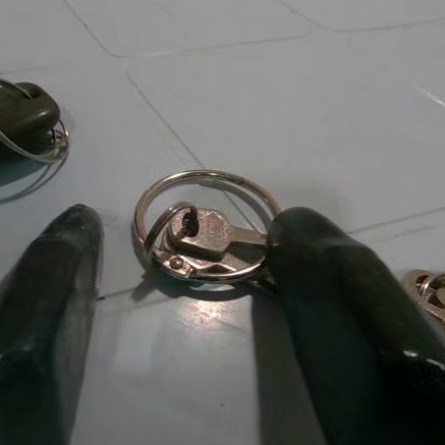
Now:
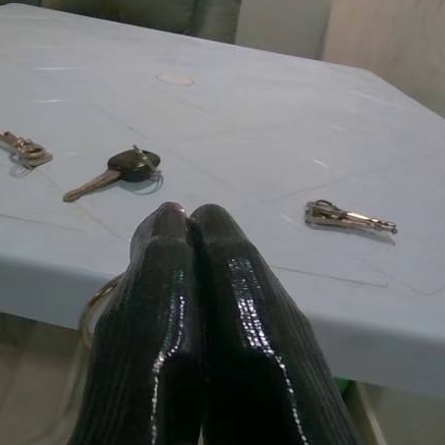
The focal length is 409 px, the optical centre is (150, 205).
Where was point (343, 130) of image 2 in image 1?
out of view
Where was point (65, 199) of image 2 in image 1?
out of view
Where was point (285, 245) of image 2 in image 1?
out of view
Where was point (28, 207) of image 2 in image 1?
out of view
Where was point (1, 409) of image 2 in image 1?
hidden
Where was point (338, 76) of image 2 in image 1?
out of view
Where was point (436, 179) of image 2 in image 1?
out of view
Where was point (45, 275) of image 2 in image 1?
out of view
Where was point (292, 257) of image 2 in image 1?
out of view
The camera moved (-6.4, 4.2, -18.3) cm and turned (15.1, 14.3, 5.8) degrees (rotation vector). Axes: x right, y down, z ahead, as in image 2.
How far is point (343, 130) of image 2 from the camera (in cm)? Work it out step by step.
In image 1: out of view, so can't triangulate
Depth ~ 44.0 cm
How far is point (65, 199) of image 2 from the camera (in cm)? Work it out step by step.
In image 1: out of view, so can't triangulate
Depth ~ 24.1 cm
